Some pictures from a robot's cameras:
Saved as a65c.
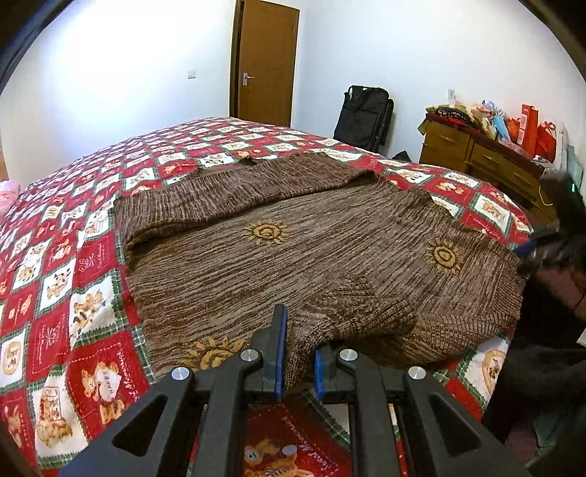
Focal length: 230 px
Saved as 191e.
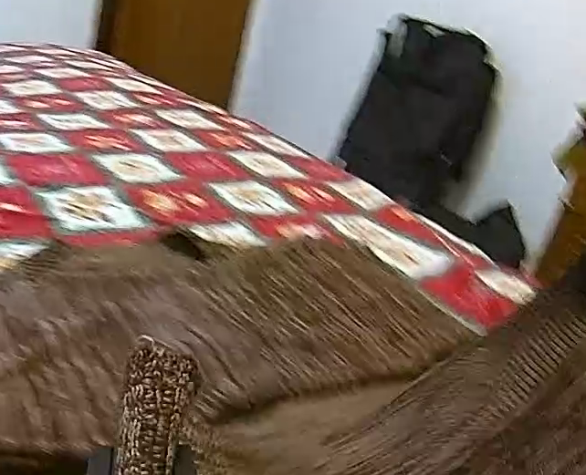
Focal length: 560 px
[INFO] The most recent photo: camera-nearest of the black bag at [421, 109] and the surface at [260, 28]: the black bag at [421, 109]
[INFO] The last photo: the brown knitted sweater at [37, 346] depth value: 0.29m
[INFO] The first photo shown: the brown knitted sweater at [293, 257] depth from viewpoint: 0.24m
